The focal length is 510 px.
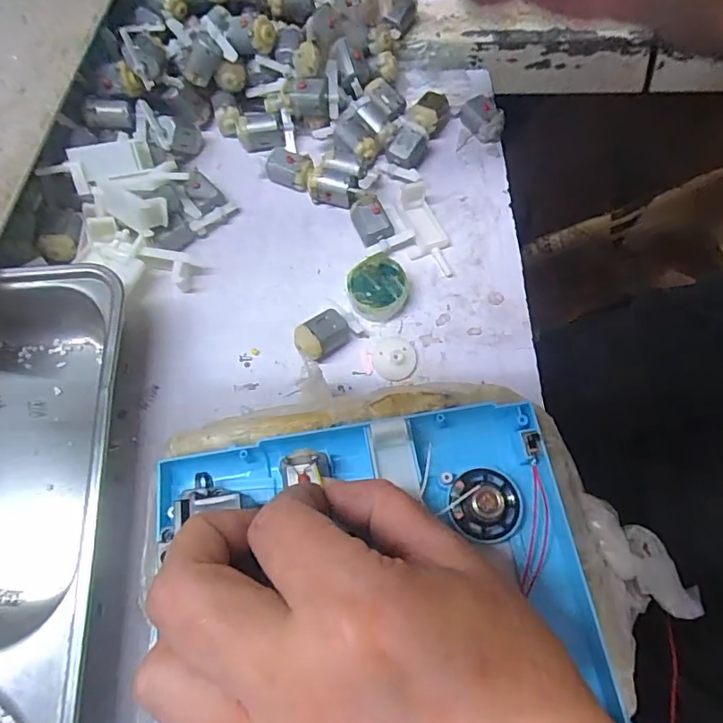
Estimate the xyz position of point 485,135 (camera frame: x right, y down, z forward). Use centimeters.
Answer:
(8.0, -14.6, 32.8)

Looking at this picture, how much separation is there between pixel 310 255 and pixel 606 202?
47.2 centimetres

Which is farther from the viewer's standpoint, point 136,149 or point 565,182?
point 565,182

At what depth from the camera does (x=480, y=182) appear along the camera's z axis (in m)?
0.32

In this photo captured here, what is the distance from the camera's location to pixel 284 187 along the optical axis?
12.51 inches

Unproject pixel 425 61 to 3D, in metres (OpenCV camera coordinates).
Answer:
(0.044, -0.206, 0.348)

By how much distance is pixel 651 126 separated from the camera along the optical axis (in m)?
0.53

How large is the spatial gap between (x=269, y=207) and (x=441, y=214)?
10.7 centimetres

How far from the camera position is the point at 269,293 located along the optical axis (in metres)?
0.29

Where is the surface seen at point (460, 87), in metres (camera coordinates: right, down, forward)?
(0.068, -0.190, 0.351)

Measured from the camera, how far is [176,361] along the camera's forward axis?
0.903ft

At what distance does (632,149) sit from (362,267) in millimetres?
438

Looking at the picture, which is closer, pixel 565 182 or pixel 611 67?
pixel 611 67

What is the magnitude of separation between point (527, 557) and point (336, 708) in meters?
0.11

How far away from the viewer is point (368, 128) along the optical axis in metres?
0.32

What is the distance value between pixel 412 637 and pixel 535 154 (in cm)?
54.7

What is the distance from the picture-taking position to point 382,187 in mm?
320

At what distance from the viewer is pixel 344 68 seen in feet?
1.03

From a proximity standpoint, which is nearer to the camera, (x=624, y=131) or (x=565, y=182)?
(x=624, y=131)

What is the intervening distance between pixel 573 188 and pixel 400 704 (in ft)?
1.98

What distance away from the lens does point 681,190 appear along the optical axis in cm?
54.6

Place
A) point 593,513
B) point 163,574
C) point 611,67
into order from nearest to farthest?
point 163,574 → point 593,513 → point 611,67

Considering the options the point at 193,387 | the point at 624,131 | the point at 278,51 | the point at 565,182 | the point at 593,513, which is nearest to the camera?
the point at 593,513
